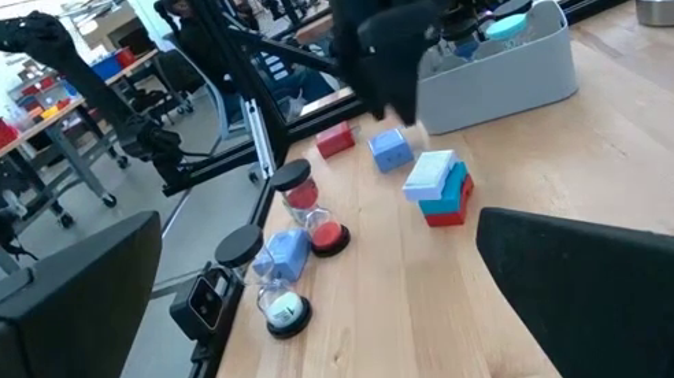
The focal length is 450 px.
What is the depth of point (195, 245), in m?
2.486
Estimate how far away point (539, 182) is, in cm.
41.0
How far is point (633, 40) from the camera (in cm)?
53.9
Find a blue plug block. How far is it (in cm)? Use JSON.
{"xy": [447, 204], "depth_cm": 41.2}
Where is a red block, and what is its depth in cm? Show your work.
Location: (334, 140)
Endpoints: (318, 147), (351, 132)
Span in the image = sqrt((351 - 318)**2 + (147 - 132)**2) = 36 px
True span ~ 5.5 cm
Distance = focal length * true span / span in the image = 450 * 5.5 / 36 = 68.8 cm
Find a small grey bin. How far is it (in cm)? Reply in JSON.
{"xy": [514, 80], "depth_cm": 51.1}
